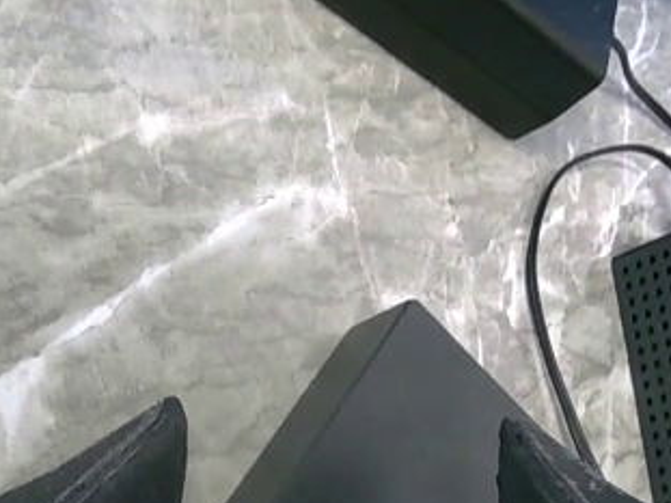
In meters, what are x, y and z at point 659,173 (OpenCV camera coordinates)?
(0.110, -0.026, 0.285)

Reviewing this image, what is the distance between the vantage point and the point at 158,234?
7.01 inches

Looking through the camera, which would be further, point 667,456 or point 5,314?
point 667,456

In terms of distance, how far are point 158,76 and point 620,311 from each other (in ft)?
0.486

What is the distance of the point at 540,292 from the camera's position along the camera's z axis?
234 millimetres

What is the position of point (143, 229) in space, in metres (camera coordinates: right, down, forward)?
(-0.039, -0.004, 0.177)

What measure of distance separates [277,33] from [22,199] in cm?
8.0

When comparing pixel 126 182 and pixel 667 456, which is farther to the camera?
pixel 667 456

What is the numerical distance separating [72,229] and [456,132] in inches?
4.44

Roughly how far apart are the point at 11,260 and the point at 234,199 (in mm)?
50

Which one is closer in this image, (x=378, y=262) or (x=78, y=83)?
(x=78, y=83)

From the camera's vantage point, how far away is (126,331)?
167 millimetres

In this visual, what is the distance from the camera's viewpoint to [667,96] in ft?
0.996

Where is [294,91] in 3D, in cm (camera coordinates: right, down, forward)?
(-1.0, -3.8, 21.1)

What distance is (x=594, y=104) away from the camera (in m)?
0.277

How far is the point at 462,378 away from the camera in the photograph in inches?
6.81

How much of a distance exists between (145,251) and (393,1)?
0.304ft

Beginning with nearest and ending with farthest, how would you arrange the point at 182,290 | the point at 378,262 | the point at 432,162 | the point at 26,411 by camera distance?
1. the point at 26,411
2. the point at 182,290
3. the point at 378,262
4. the point at 432,162

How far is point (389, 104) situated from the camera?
0.743 ft

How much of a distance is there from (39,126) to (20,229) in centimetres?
2.3

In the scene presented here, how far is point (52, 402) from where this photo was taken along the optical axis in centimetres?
15.5

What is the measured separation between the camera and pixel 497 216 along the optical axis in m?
0.235

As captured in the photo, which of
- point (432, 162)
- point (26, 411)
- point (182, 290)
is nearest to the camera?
point (26, 411)
